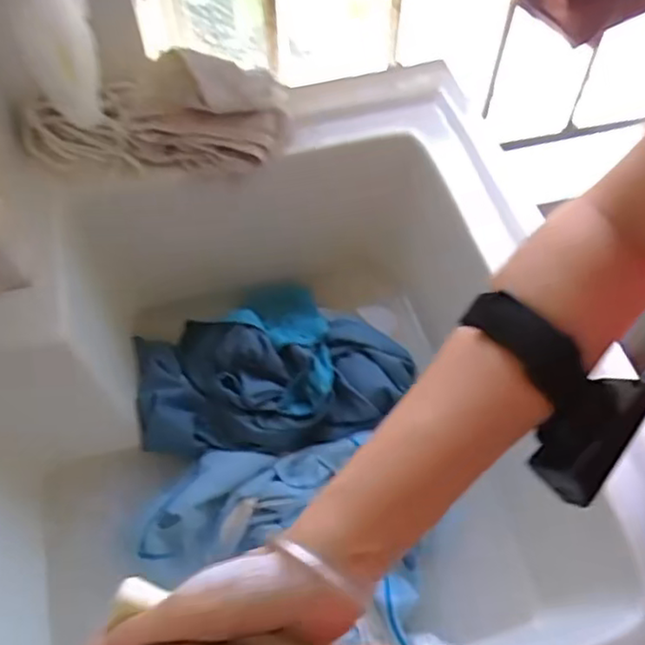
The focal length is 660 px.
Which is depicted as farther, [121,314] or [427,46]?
[427,46]

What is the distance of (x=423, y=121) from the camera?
62.5 cm

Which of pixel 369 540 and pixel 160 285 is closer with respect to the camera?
pixel 369 540

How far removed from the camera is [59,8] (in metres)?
0.417

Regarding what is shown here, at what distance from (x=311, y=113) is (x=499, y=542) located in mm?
422

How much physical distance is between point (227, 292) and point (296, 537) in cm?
44.7

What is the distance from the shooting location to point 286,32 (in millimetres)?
688

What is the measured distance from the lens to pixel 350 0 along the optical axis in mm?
674

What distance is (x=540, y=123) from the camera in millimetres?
892

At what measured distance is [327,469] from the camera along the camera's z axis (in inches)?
21.73

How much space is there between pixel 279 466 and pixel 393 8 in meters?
0.487

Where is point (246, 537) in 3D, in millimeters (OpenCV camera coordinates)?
(-63, 179, 540)

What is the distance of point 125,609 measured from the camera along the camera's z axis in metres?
0.300

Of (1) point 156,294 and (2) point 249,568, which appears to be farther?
(1) point 156,294

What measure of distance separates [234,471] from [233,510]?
0.112 ft

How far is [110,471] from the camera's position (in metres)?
0.559

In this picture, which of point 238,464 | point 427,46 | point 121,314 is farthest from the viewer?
point 427,46

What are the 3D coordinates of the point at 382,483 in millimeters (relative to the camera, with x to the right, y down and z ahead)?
(27, 73, 295)

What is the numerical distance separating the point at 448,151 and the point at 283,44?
0.727 ft

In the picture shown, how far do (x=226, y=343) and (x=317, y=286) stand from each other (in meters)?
0.181

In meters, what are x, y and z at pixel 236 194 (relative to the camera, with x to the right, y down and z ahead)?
(-0.082, -0.122, 0.626)

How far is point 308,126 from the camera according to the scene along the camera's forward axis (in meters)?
0.611

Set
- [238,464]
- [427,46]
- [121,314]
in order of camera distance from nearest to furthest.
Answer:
[238,464] < [121,314] < [427,46]
